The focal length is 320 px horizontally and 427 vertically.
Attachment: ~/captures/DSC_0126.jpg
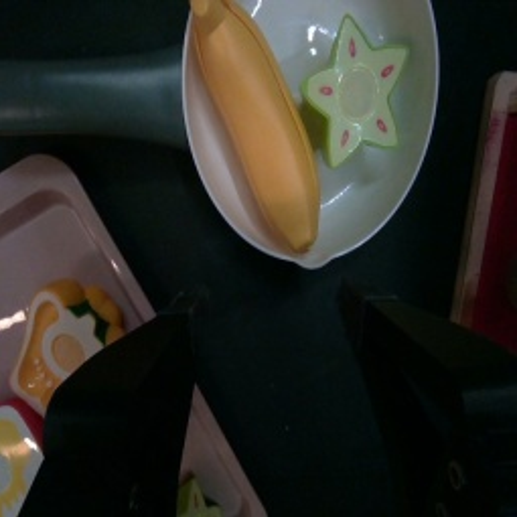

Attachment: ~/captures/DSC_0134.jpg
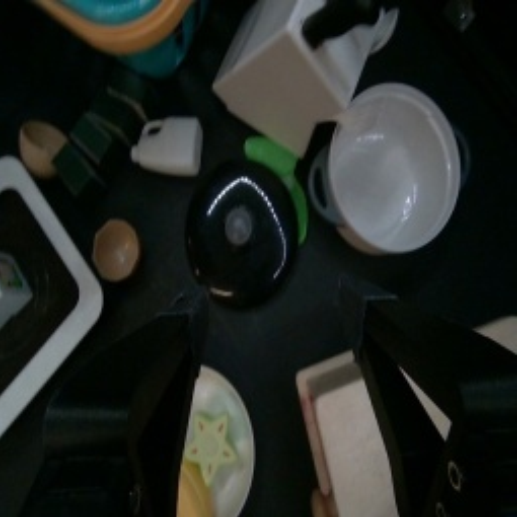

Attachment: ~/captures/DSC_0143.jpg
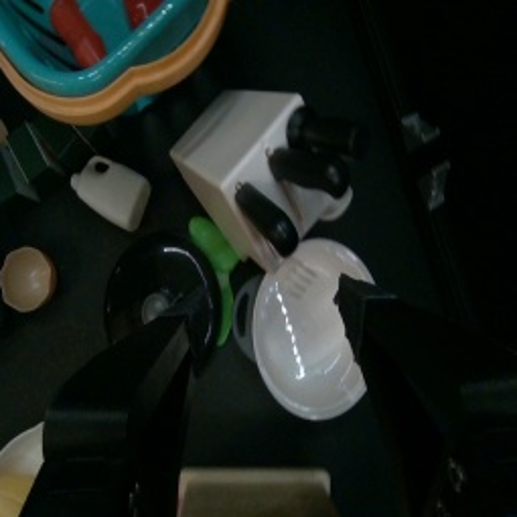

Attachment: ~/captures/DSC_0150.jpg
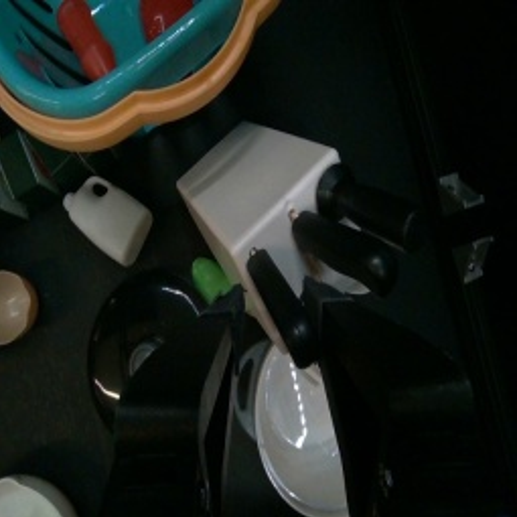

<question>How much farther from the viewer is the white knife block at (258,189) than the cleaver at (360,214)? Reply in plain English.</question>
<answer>Approximately 3.8 centimeters.</answer>
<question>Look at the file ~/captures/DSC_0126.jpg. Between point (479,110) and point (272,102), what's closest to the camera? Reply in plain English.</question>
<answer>Point (272,102) is closer to the camera.</answer>
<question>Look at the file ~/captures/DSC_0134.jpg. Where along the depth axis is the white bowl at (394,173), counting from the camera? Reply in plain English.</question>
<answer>The camera is 33.6 centimeters from the white bowl at (394,173).</answer>
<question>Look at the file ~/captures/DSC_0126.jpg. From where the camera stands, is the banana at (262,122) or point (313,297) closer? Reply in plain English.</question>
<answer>The banana at (262,122) sits closer.</answer>
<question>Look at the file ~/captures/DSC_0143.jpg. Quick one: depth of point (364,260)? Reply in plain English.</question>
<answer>The camera is 34.6 centimeters from point (364,260).</answer>
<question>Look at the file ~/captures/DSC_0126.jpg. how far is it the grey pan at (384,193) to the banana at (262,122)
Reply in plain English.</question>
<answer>It's about 7.2 centimeters.</answer>
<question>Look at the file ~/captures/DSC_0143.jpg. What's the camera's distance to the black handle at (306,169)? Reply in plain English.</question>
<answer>Looks like 17.7 centimeters.</answer>
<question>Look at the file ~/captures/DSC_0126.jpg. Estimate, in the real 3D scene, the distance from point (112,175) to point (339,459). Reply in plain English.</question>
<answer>I get 19.7 centimeters.</answer>
